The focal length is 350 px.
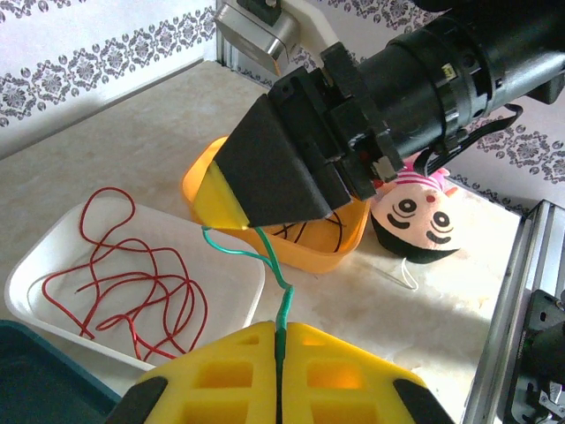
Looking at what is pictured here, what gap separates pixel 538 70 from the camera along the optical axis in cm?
16.1

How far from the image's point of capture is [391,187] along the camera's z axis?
512 mm

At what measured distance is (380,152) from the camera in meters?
0.147

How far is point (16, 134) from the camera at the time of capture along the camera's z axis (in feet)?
1.768

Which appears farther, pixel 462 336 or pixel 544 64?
pixel 462 336

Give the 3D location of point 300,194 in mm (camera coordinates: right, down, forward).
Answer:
(10, -9, 151)

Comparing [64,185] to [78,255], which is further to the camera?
[64,185]

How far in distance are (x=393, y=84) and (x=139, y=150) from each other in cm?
50.0

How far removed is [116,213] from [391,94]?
1.203 ft

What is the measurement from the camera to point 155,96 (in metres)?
0.674

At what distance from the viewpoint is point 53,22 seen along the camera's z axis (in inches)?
19.81

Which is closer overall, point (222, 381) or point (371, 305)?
point (222, 381)

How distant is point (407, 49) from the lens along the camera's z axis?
0.531ft

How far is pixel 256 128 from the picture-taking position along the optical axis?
0.490ft

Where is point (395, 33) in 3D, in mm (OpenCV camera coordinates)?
(208, -316, 599)

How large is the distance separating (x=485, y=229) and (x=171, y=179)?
503 millimetres

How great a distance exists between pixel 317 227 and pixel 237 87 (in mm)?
388

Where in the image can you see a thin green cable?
(274, 265)
